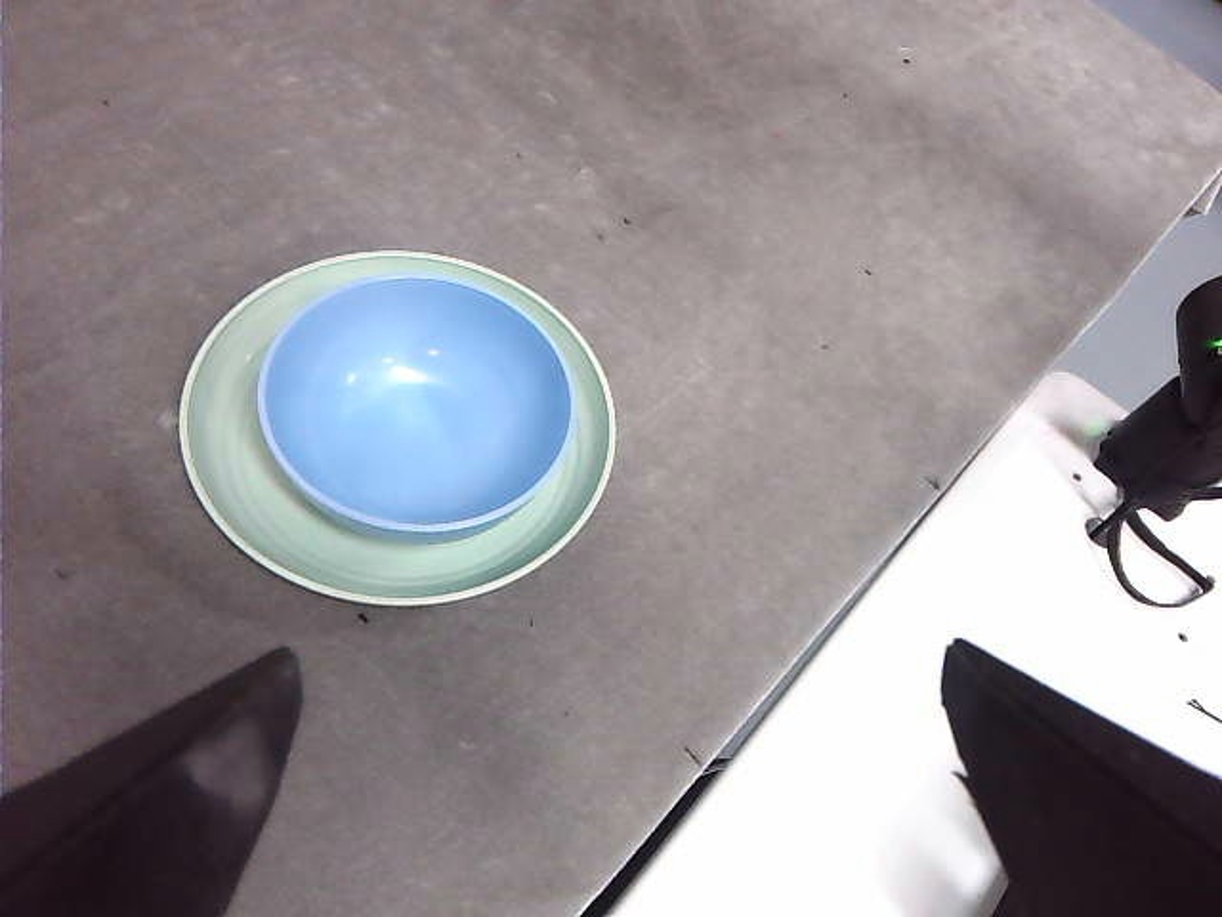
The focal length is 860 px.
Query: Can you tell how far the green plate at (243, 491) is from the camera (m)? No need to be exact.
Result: 0.39 m
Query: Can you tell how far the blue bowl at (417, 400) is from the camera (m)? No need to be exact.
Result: 0.44 m
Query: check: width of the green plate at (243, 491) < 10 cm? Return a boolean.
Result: False
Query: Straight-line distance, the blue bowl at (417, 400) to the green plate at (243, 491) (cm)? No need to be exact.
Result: 9 cm
